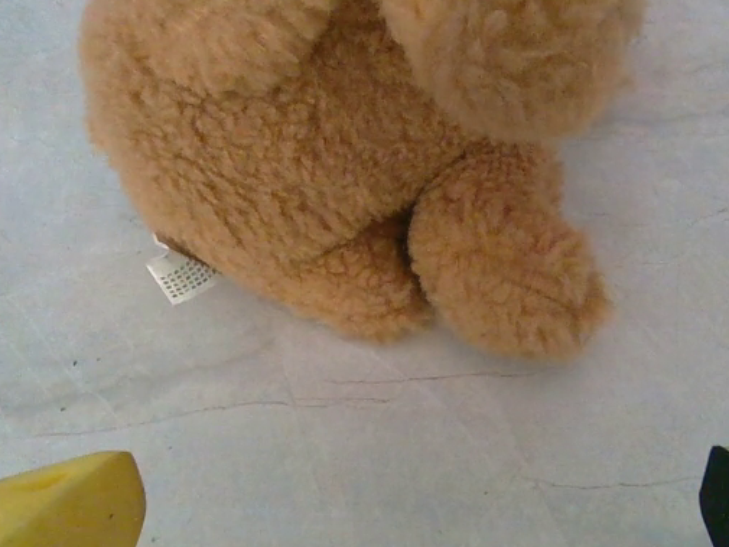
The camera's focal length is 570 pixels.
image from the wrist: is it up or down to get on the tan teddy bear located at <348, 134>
up

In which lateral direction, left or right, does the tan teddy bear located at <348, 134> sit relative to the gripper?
left

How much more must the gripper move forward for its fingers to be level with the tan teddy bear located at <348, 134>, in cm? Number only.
7.3

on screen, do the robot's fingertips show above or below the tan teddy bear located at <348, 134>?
below

